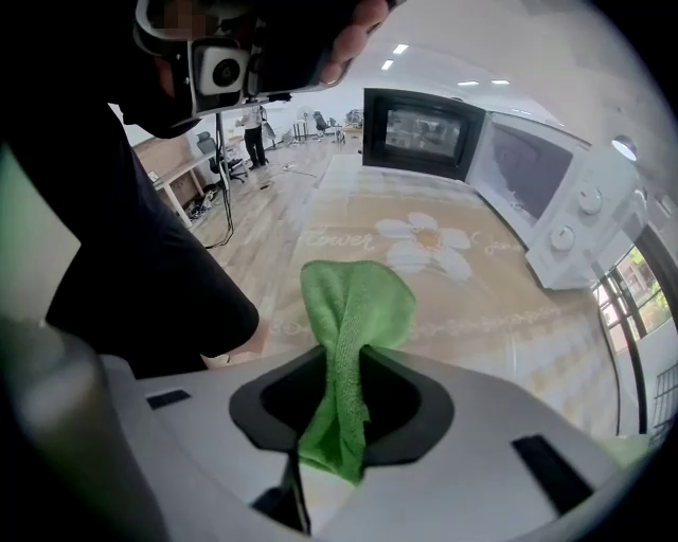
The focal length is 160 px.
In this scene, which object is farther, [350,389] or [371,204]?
[371,204]

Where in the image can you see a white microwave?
(550,197)

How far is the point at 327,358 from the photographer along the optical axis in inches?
3.92

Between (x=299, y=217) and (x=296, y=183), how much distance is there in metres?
0.966

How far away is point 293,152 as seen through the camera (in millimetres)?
3517

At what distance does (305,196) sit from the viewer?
188.6cm

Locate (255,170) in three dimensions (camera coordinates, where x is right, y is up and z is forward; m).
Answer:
(-1.827, 2.065, 2.839)

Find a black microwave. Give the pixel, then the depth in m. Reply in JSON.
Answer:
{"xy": [424, 128], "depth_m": 0.342}

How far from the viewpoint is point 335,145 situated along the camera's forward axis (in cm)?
373.7

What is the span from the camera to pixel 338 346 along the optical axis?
0.101 m

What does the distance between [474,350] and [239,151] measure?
12.922 feet

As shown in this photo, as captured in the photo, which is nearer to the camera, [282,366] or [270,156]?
[282,366]

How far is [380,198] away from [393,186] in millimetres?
86

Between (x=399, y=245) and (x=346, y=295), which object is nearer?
(x=346, y=295)

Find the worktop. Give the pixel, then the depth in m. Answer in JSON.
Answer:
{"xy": [478, 308], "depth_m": 0.169}

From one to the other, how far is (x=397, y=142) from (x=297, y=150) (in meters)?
4.499

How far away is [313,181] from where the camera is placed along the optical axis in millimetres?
2173

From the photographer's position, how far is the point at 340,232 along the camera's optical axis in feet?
0.883

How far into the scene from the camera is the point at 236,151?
235.8cm

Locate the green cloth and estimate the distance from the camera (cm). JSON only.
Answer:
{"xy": [356, 302], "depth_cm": 10.7}

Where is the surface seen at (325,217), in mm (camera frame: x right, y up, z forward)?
(-32, 99, 300)
